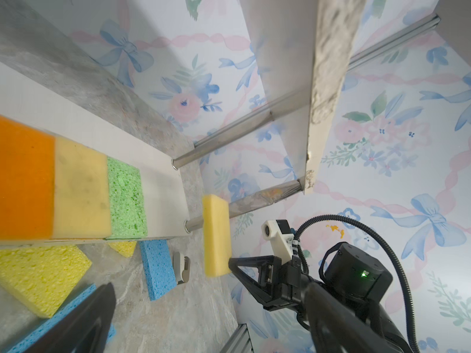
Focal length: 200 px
The lateral offset of the green sponge at x=124, y=178 from the gripper fingertips is 13 cm left.
